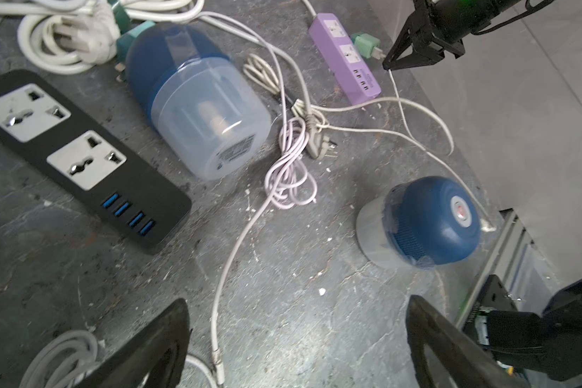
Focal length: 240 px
Prompt: Starting at the purple power strip at x=352, y=71 in the picture, which direction, left or right, leads horizontally to the black power strip at x=49, y=118?
Response: Left

Prompt: If two balls were rolled at equal speed straight from the camera, one to the black power strip at x=49, y=118 and one to the purple power strip at x=352, y=71, which object would be hit later, the black power strip at x=49, y=118 or the purple power strip at x=352, y=71?
Response: The purple power strip

Prompt: Would shifting the gripper slightly rightward, as seen by the camera, bring it nearer to the black power strip at x=49, y=118?
Response: No

